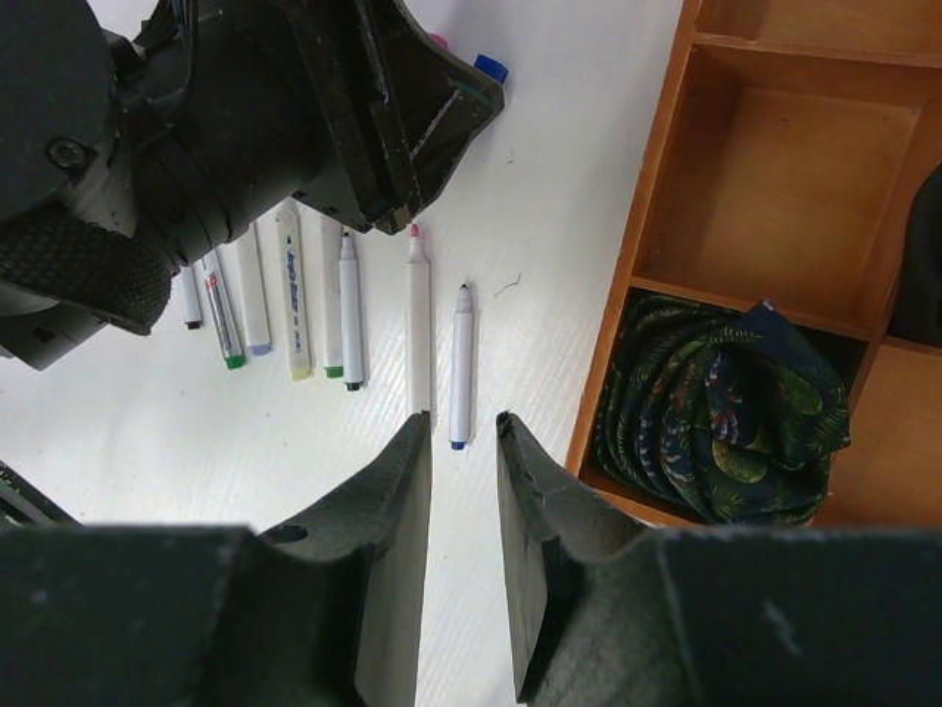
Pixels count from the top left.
- the blue cap at pixel column 498, row 74 offset from fingertips along pointing direction: 181 millimetres
- the pen at pixel column 462, row 346 along-axis offset from the gripper tips: 105 millimetres
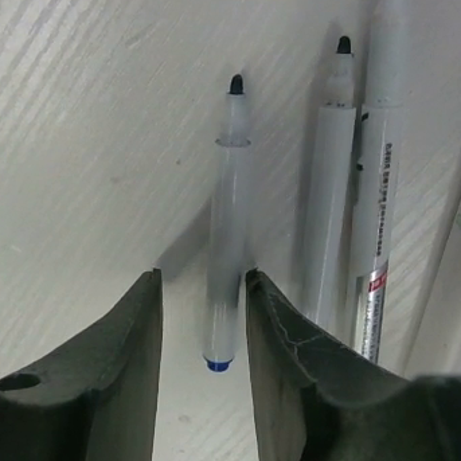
- the pen barrel at pixel column 335, row 125 offset from fingertips along pointing direction: 17 millimetres
